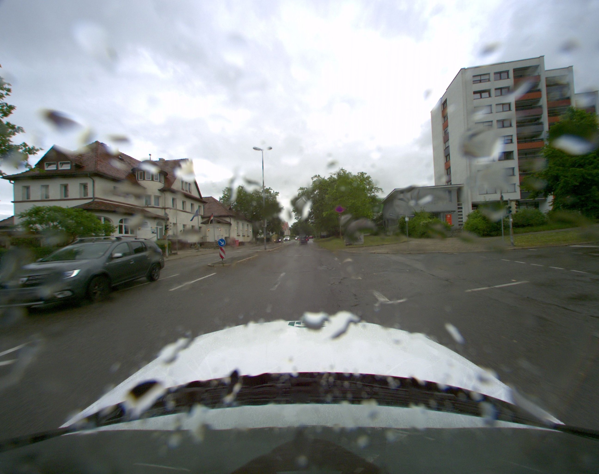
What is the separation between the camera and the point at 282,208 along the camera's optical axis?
56.1 metres

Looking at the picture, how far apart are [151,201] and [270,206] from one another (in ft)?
88.7

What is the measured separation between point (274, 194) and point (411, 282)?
52.8 metres

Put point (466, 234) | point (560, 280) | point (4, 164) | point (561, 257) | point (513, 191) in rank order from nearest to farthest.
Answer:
point (560, 280) < point (4, 164) < point (561, 257) < point (466, 234) < point (513, 191)

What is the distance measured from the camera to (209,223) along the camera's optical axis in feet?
106

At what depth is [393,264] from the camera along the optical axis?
434 inches

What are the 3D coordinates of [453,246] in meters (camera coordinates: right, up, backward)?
(11.98, -0.85, -17.96)

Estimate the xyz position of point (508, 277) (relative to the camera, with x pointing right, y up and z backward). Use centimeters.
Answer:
(655, -132, -717)

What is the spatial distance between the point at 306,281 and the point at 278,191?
5255cm

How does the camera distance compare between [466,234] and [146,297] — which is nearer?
[146,297]

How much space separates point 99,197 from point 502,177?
180ft

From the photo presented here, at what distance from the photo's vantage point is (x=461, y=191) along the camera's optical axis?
39.3 meters

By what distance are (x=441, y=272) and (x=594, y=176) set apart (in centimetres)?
1939

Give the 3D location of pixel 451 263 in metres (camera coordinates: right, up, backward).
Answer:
(7.05, -1.29, -10.71)

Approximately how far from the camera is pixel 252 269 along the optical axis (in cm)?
1044

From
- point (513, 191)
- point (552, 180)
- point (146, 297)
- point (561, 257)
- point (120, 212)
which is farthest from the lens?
point (513, 191)

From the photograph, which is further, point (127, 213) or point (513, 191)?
point (513, 191)

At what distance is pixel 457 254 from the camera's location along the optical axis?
45.5ft

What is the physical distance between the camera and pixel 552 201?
19435 millimetres

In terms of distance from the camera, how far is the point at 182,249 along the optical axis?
98.1 ft

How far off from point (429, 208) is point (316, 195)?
20785 mm

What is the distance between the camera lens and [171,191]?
1183 inches

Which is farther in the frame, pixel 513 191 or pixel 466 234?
pixel 513 191
